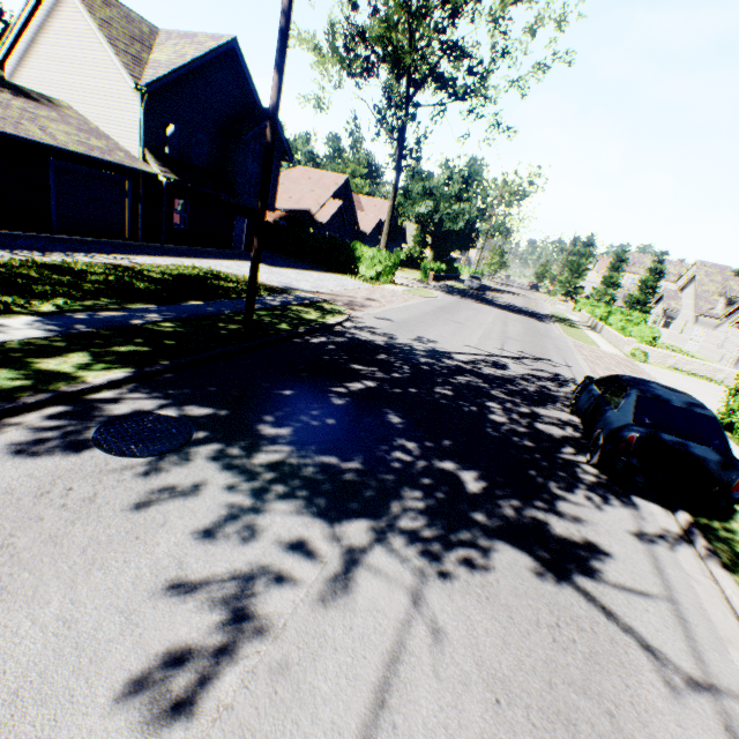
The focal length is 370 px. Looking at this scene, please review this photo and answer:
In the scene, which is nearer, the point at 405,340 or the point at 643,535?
the point at 643,535

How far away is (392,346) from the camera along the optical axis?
11.8m

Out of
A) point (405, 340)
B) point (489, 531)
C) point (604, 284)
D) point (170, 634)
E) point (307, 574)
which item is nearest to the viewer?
point (170, 634)

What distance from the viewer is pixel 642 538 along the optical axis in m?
5.32

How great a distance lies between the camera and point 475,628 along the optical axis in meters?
3.39

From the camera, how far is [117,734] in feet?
7.25

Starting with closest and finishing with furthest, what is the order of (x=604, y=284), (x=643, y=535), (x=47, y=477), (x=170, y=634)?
(x=170, y=634) < (x=47, y=477) < (x=643, y=535) < (x=604, y=284)

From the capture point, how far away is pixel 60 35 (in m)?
18.1

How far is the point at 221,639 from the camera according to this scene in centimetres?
282

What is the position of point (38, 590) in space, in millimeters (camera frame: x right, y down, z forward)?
(-2543, 1699, 2840)

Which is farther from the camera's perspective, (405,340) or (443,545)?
(405,340)

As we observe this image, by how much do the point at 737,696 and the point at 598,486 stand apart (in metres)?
3.26

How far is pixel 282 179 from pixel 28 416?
36.9 metres

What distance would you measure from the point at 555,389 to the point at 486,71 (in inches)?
880

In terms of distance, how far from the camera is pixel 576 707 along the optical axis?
296 centimetres

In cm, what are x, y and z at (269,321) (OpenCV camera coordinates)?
(-294, -141, 1087)

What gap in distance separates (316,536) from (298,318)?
8954mm

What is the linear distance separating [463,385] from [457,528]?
18.7 ft

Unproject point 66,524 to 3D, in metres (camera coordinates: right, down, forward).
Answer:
(-2.80, 1.43, 3.41)

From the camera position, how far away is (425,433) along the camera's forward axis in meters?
6.76

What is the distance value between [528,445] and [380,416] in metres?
3.02

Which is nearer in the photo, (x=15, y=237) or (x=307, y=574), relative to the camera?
(x=307, y=574)

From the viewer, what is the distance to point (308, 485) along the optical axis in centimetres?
469
